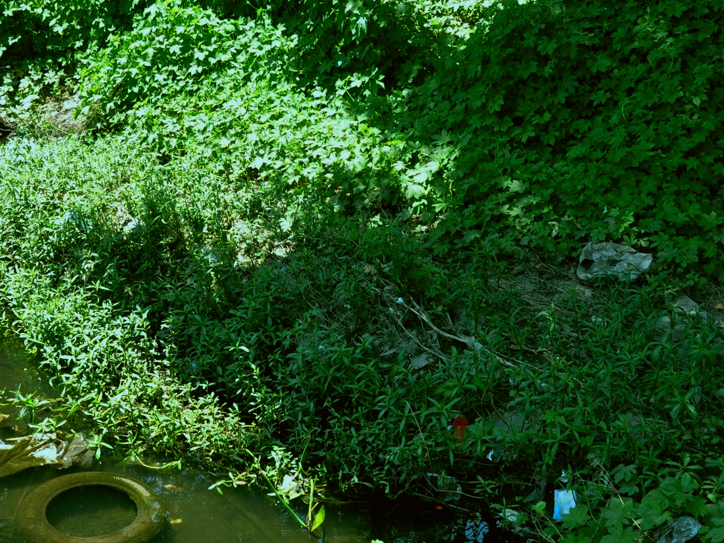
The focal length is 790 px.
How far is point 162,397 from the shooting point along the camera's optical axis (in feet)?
15.6

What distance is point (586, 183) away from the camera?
231 inches

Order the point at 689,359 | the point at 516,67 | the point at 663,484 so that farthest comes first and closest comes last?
the point at 516,67
the point at 689,359
the point at 663,484

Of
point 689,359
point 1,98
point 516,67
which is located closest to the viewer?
point 689,359

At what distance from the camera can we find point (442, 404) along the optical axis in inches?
177

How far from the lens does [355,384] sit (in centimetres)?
467

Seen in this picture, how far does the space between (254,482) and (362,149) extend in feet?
10.0

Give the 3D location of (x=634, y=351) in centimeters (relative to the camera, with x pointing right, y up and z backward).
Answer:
(155, -46, -471)

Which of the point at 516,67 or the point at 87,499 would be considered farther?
the point at 516,67

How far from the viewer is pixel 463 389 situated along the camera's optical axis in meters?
4.61

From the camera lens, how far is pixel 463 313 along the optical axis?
5.20 metres

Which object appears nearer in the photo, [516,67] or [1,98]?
[516,67]

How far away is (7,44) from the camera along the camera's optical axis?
8939 mm

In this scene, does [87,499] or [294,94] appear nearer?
[87,499]

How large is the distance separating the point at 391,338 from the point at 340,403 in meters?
0.58

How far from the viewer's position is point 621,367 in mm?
4562

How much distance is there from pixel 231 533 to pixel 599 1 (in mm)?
5189

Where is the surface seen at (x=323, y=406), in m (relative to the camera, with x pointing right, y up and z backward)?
(-0.24, -0.82, -4.76)

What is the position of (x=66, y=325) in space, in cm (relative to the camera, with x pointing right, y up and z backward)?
(-201, -37, -520)

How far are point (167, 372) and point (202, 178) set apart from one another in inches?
75.3

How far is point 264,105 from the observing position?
7.07m

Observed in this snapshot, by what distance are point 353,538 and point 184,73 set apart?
204 inches

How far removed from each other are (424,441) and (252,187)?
9.34 ft
